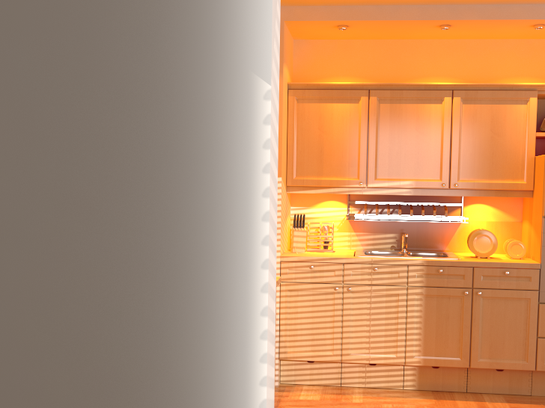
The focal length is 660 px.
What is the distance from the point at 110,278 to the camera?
1.18m

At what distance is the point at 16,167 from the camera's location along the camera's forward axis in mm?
1192

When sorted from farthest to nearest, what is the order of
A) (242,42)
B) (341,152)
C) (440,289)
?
(341,152) > (440,289) > (242,42)

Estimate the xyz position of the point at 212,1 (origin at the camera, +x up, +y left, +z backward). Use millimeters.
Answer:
(340, 100, -1134)

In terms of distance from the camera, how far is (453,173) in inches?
189

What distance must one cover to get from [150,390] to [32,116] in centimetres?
52

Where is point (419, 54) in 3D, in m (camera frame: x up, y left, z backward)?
(1.16, -1.13, -5.13)

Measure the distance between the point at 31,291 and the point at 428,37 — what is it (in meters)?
4.42

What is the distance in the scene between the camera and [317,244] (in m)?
5.05

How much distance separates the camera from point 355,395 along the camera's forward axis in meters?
4.57

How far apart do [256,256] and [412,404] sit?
3616 mm

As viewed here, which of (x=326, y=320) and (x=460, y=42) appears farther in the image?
(x=460, y=42)

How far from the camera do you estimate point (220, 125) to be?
44.8 inches

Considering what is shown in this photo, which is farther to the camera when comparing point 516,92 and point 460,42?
point 460,42

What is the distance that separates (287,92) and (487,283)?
1995 mm

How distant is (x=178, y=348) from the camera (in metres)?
1.16

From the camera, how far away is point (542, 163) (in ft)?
14.8

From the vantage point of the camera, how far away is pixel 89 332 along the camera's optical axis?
3.88 feet

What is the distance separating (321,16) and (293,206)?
4.87 ft

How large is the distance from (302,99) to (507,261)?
188 cm

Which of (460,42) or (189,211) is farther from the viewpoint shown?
(460,42)

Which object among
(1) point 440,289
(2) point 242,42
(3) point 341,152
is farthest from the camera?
(3) point 341,152

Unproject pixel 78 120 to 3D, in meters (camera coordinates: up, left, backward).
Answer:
(0.14, 0.33, -1.17)
